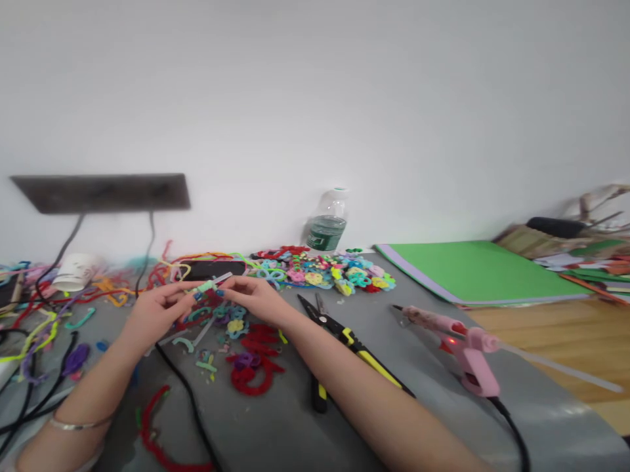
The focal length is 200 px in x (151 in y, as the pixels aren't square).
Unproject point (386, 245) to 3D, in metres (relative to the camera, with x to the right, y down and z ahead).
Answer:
(0.162, 0.032, 0.611)

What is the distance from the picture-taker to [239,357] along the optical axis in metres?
0.251

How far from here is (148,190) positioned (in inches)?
10.30

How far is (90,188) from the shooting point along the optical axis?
0.211m

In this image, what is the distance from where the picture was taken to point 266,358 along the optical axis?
0.900 feet

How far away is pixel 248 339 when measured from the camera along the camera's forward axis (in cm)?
28.8

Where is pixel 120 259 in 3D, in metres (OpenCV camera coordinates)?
(-0.402, 0.068, 0.326)

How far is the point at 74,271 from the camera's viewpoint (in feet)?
0.825

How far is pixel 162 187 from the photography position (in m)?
0.271

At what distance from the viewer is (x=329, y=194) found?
0.416 metres

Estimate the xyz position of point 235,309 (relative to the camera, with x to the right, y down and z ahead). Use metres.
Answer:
(-0.129, 0.166, 0.322)

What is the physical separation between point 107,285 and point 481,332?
548 millimetres

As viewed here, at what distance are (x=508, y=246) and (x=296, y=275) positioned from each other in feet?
1.993

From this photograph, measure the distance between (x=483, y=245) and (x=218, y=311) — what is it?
0.759 meters

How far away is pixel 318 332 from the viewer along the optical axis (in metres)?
0.278

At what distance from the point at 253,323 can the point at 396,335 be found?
22.3cm

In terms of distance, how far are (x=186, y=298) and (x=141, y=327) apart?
0.209 ft
